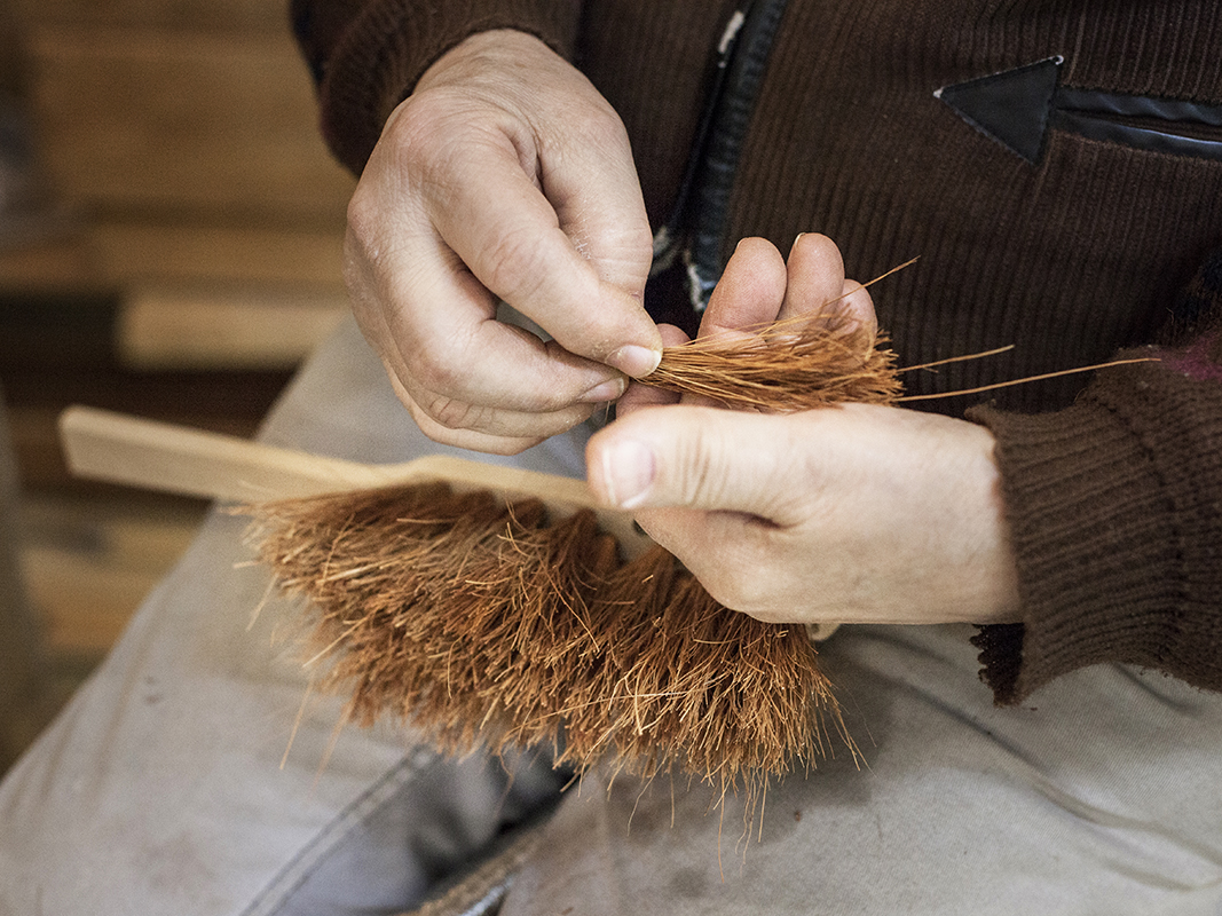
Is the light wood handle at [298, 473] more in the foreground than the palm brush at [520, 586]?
Nope.

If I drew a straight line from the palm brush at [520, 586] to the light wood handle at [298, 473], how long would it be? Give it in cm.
That's roughly 11.4cm.

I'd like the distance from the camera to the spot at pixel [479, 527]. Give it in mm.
405mm or so.

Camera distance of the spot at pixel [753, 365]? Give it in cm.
It's about 34.0cm away.

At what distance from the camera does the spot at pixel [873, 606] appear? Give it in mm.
Approximately 341mm.

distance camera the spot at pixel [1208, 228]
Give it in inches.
The spot at pixel [1208, 228] sits about 14.0in away.

